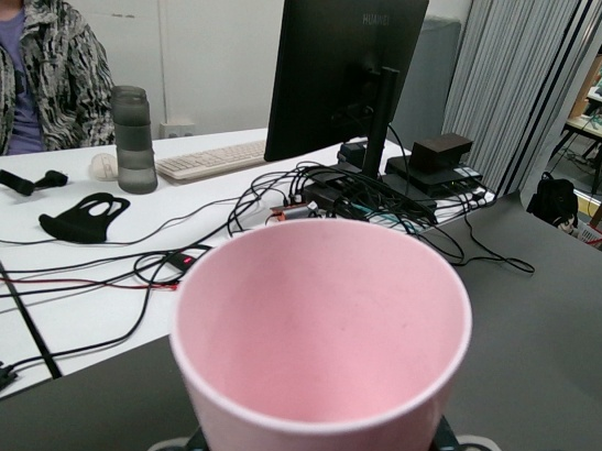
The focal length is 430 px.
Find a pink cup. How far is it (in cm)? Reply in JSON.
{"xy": [321, 363], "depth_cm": 15.8}
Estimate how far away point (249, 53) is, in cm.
231.9
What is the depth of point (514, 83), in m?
2.189
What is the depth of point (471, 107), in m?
2.405
